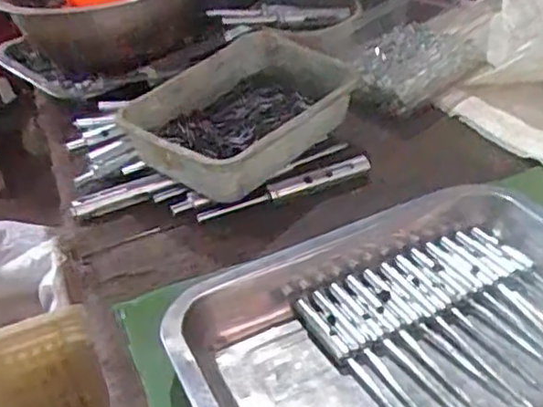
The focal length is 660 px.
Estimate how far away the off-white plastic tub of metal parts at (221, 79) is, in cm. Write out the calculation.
Endpoints: (156, 169), (332, 56)
Real span ≈ 17.8 cm
Span in pixels = sqrt((332 - 156)^2 + (169 - 56)^2) = 209 px
Depth = focal length * real span / span in pixels = 660 * 17.8 / 209 = 56.2 cm
